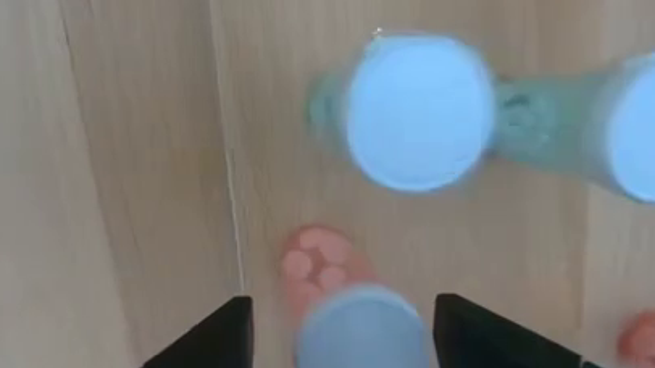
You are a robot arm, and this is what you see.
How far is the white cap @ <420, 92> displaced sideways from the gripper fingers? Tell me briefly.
Around 0.010 meters to the right.
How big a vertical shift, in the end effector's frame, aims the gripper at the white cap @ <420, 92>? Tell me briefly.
About 0.047 meters up.
